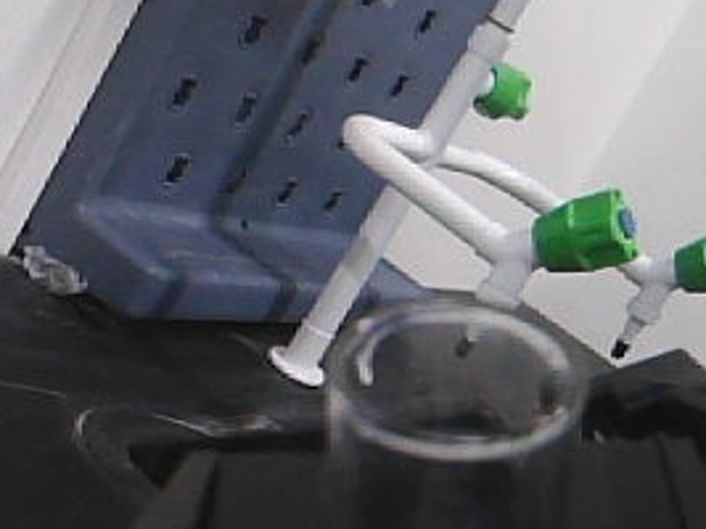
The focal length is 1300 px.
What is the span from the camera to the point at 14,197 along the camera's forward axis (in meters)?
0.828

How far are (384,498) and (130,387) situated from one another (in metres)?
0.683

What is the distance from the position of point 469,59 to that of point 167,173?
0.219 metres

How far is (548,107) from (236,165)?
51.0 cm

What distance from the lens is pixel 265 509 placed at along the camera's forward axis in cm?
10.5

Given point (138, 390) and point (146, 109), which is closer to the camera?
point (138, 390)

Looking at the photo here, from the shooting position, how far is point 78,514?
1.993 ft

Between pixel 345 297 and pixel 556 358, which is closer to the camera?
pixel 556 358

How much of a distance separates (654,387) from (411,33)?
2.806 ft

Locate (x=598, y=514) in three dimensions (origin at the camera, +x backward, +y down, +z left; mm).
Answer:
(-102, 20, -19)

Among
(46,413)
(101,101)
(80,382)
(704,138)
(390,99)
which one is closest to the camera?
(46,413)

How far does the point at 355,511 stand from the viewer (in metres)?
0.091

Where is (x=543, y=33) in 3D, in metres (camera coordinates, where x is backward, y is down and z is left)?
(-1.258, -0.227, -0.187)

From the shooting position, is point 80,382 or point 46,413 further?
point 80,382

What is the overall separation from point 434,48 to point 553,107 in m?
0.342

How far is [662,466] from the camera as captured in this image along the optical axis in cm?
10.9

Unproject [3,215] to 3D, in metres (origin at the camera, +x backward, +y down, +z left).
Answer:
(-0.829, -0.031, 0.217)

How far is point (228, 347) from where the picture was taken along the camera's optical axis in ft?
2.932

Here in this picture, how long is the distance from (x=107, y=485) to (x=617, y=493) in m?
0.564

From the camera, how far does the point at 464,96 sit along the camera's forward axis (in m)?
0.864

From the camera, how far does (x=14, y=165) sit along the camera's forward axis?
819 millimetres

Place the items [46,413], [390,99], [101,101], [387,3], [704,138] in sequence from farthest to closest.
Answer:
[704,138]
[390,99]
[387,3]
[101,101]
[46,413]

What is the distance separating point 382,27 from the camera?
3.225ft
